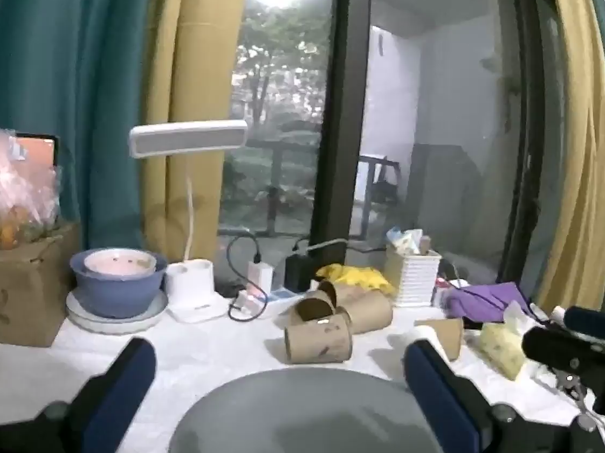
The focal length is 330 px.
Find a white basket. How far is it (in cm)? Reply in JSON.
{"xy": [412, 276], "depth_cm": 64.6}
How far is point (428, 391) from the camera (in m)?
0.092
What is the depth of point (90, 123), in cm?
48.0
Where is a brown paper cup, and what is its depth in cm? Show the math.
Pixel: (325, 339)
Edges: (285, 343), (351, 336)
Span in the image = √((351 - 285)² + (343 - 336)²) = 66 px
True span ≈ 8.9 cm
Depth = focal length · true span / span in the image = 330 · 8.9 / 66 = 44.5 cm
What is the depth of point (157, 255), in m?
0.552
